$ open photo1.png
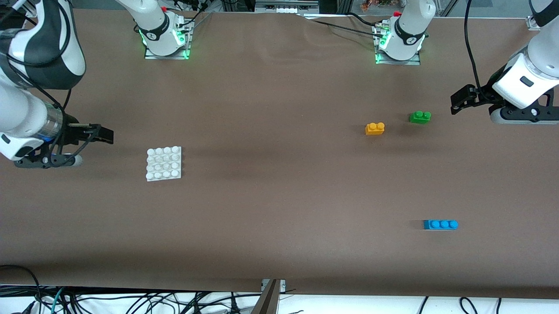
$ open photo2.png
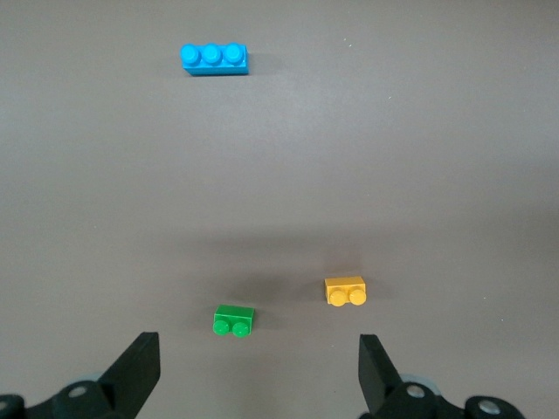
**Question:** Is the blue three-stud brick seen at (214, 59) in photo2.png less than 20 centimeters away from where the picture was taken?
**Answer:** no

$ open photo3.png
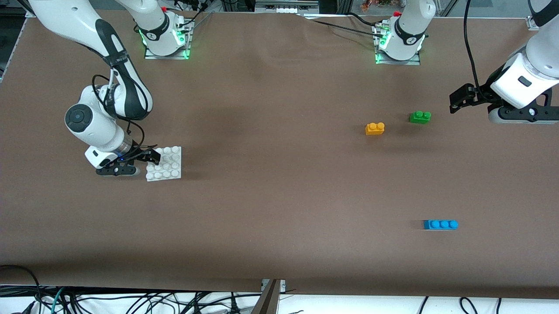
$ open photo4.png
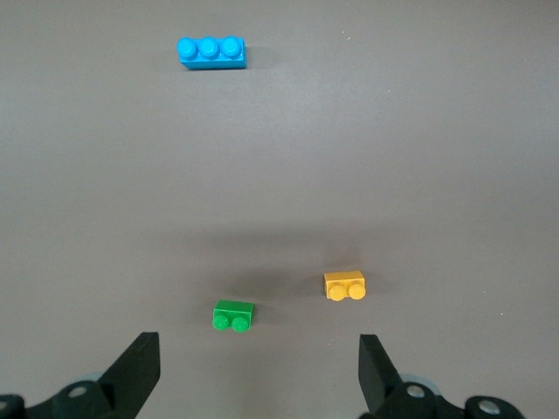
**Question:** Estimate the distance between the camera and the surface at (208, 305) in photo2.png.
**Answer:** 59.3 centimeters

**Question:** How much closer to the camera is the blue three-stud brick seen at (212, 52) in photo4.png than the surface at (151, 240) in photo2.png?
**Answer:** 9.7 centimeters

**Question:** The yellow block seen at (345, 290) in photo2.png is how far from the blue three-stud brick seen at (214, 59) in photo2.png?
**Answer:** 40.5 centimeters

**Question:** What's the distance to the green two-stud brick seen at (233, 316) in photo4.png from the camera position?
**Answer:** 55.4 centimeters

